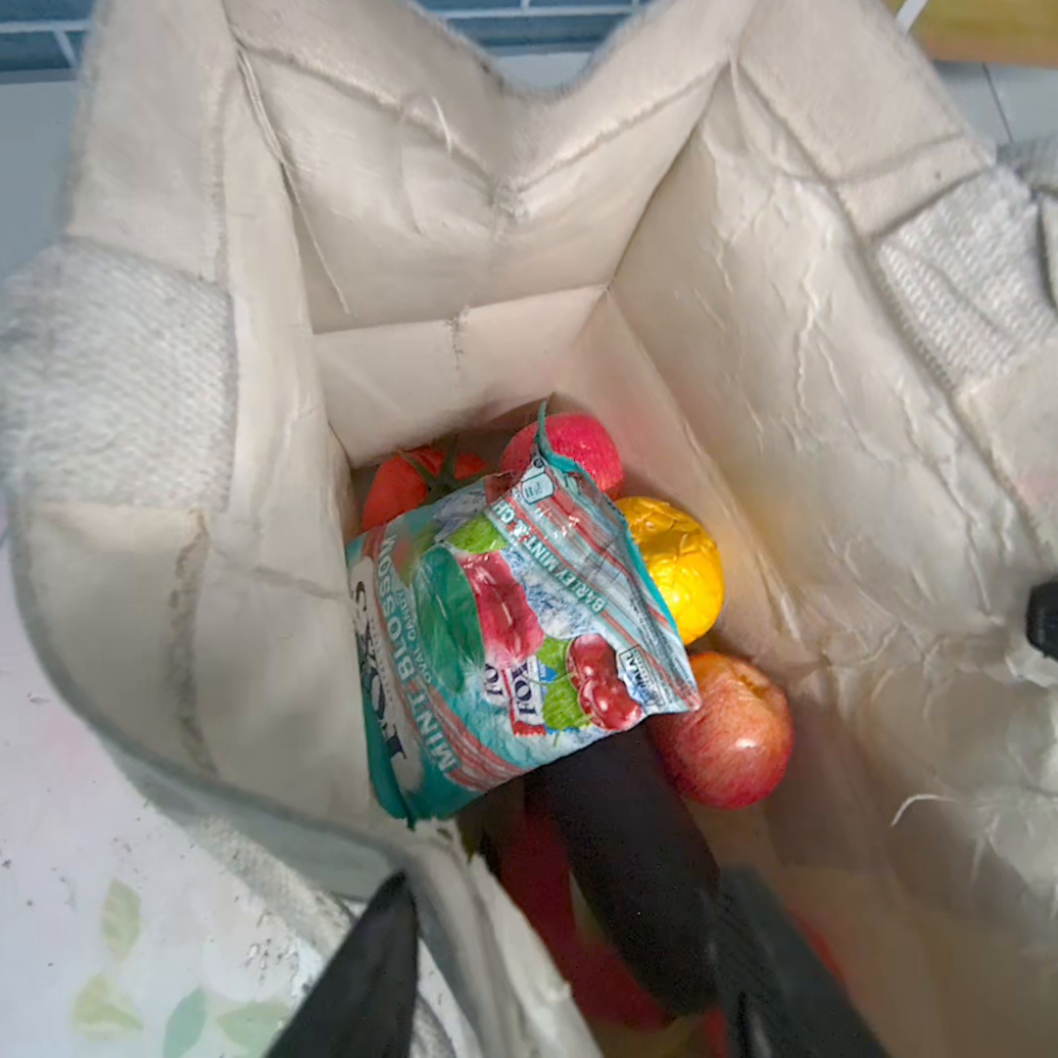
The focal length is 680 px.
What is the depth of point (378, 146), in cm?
15.3
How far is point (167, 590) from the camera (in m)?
0.117
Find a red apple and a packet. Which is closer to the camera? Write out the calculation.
Red apple: at (724, 744), depth ~ 25.9 cm
Packet: at (513, 621), depth ~ 21.5 cm
Comparison: 21.5 < 25.9
Answer: packet
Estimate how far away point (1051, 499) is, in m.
0.163
